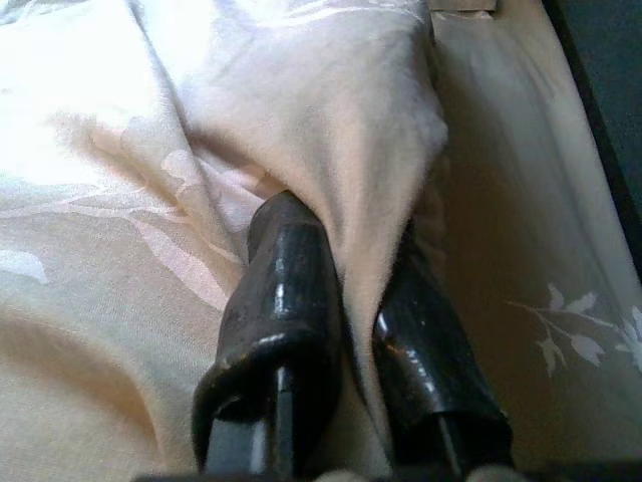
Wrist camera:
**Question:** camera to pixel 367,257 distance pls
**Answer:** About 6.2 centimetres.

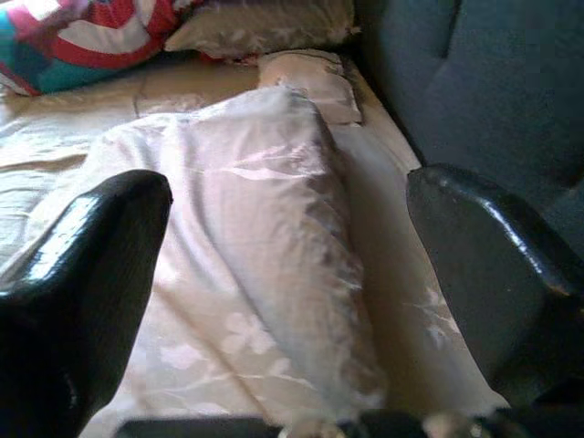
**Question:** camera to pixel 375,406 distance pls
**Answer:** About 25.8 centimetres.

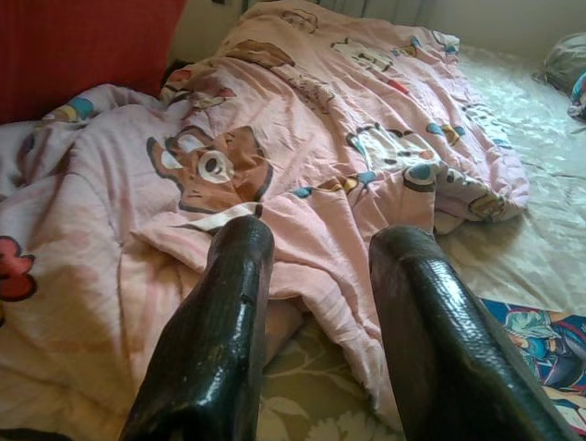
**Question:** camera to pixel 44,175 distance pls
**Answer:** About 37.8 centimetres.

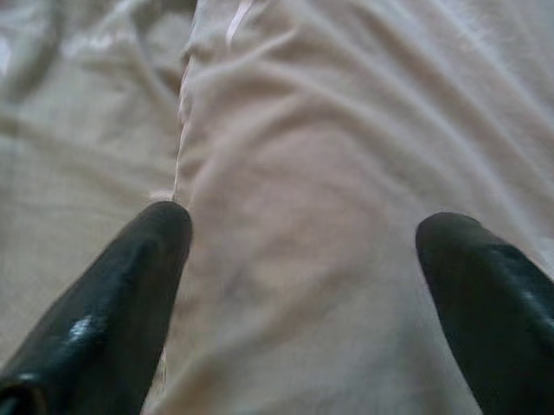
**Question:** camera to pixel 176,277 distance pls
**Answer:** About 8.6 centimetres.

